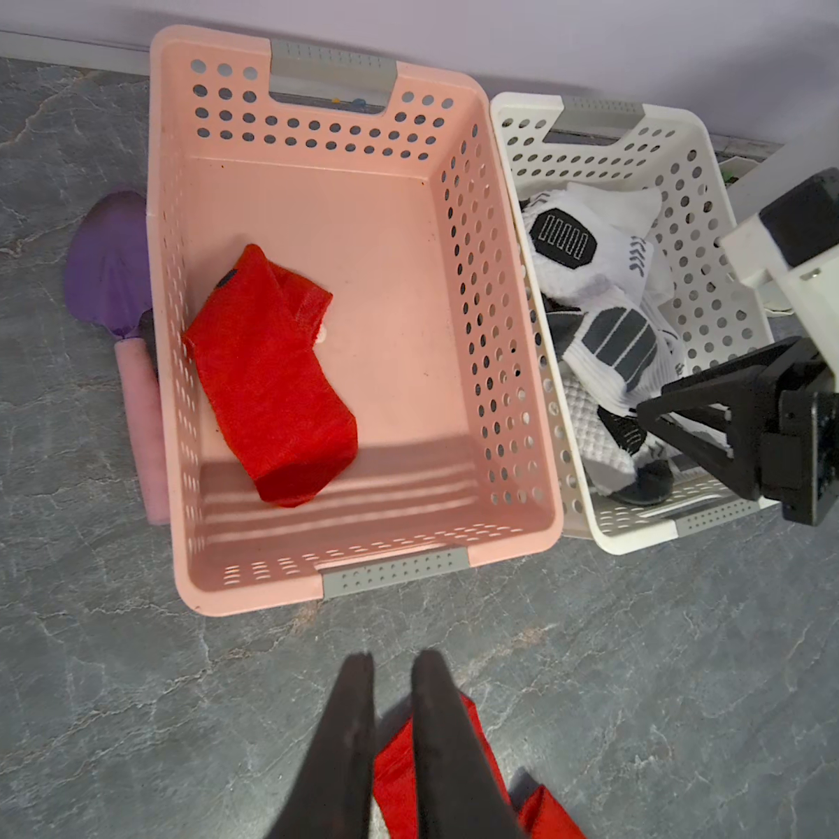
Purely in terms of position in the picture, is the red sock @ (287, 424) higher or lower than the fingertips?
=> Higher
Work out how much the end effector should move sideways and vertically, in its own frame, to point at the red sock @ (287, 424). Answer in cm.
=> Left: 6.2 cm / down: 5.4 cm
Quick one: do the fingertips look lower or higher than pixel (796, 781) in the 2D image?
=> Higher
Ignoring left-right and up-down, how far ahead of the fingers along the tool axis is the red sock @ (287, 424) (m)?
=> 0.206 m
